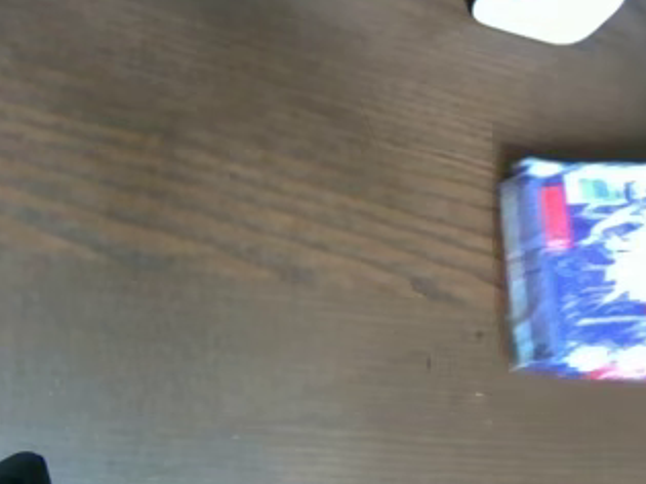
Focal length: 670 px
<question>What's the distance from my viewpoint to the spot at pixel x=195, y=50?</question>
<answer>about 14.7 in</answer>
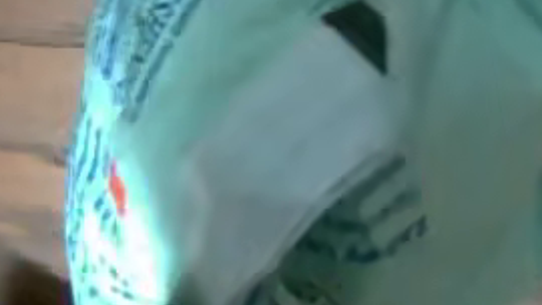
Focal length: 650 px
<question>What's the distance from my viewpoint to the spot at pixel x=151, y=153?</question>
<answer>about 2.7 in</answer>
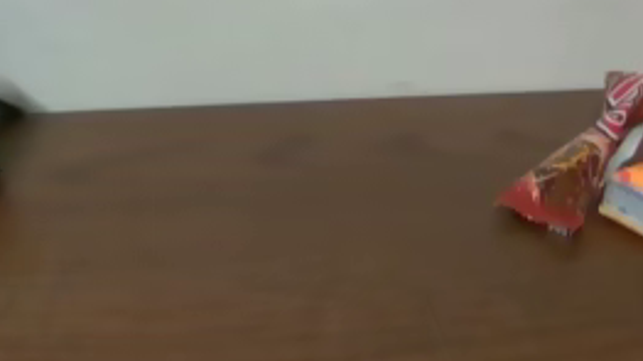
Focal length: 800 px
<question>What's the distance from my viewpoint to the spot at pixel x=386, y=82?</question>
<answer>about 24.4 in</answer>
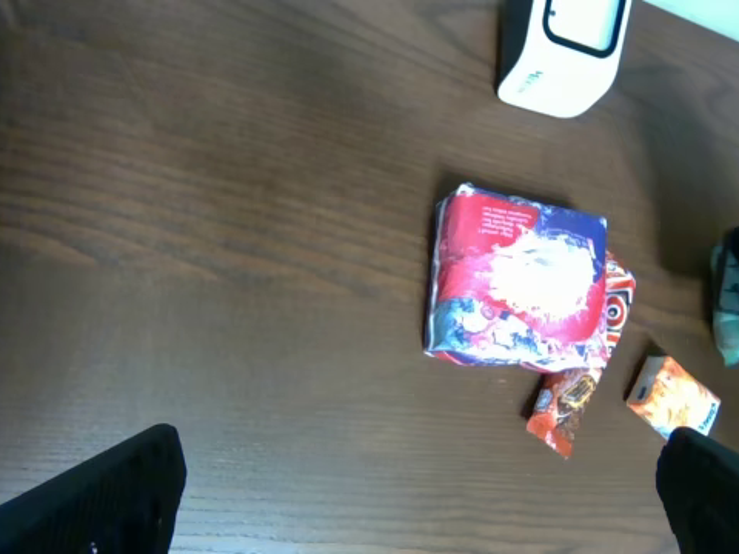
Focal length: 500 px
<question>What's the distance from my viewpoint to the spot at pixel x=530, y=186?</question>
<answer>about 16.7 in</answer>
